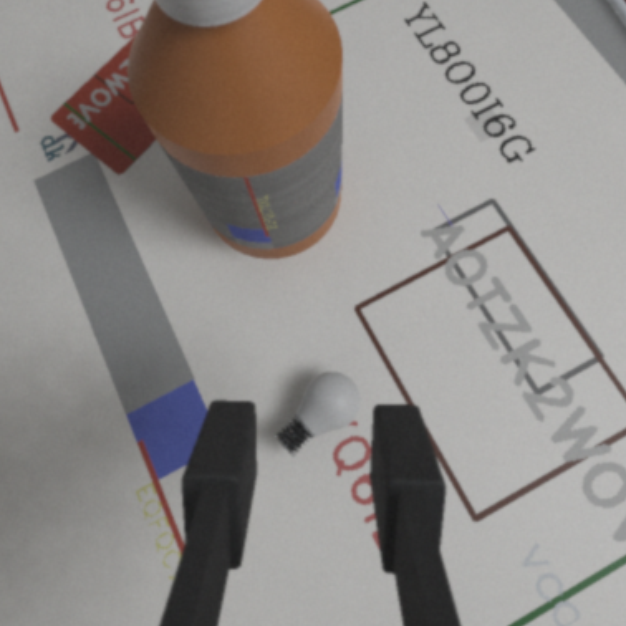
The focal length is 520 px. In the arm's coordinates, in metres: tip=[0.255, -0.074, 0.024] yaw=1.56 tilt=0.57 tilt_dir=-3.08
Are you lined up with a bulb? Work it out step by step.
Bulb: at (322, 409)
Going straight down, the gripper lands at: (324, 434)
Error right in the image ≈ -0.001 m
Error up in the image ≈ 0.009 m
Image right, in the arm's axes = (cos(yaw), sin(yaw)) = (cos(1.56), sin(1.56)) = (0.011, 1.000)
Image up, in the arm's axes = (-sin(yaw), cos(yaw)) = (-1.000, 0.011)
Move = error right × image right + error up × image up = -0.001 × (0.011, 1.000) + 0.009 × (-1.000, 0.011) = (-0.009, -0.001) m
Goal = tip + move = (0.255, -0.074) + (-0.009, -0.001) = (0.246, -0.075) m
Length of the move = √((-0.009)² + (-0.001)²) = 0.009 m
Lined up (within 0.02 m)? 0.009 < 0.02, so yes
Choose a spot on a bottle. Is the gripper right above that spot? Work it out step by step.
Bottle: at (237, 72)
Going straight down, the gripper lands at: (324, 434)
Error right in the image ≈ -0.021 m
Error up in the image ≈ 0.091 m
Image right, in the arm's axes = (cos(yaw), sin(yaw)) = (cos(1.56), sin(1.56)) = (0.011, 1.000)
Image up, in the arm's axes = (-sin(yaw), cos(yaw)) = (-1.000, 0.011)
Move = error right × image right + error up × image up = -0.021 × (0.011, 1.000) + 0.091 × (-1.000, 0.011) = (-0.091, -0.020) m
Goal = tip + move = (0.255, -0.074) + (-0.091, -0.020) = (0.164, -0.094) m
Length of the move = √((-0.091)² + (-0.020)²) = 0.093 m
Lined up (within 0.02 m)? 0.093 ≥ 0.02, so no
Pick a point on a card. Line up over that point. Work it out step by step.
Card: at (106, 116)
Going straight down, the gripper lands at: (324, 434)
Error right in the image ≈ -0.115 m
Error up in the image ≈ 0.153 m
Image right, in the arm's axes = (cos(yaw), sin(yaw)) = (cos(1.56), sin(1.56)) = (0.011, 1.000)
Image up, in the arm's axes = (-sin(yaw), cos(yaw)) = (-1.000, 0.011)
Move = error right × image right + error up × image up = -0.115 × (0.011, 1.000) + 0.153 × (-1.000, 0.011) = (-0.154, -0.113) m
Goal = tip + move = (0.255, -0.074) + (-0.154, -0.113) = (0.101, -0.187) m
Length of the move = √((-0.154)² + (-0.113)²) = 0.191 m
Lined up already (within 0.02 m)? 0.191 ≥ 0.02, so no
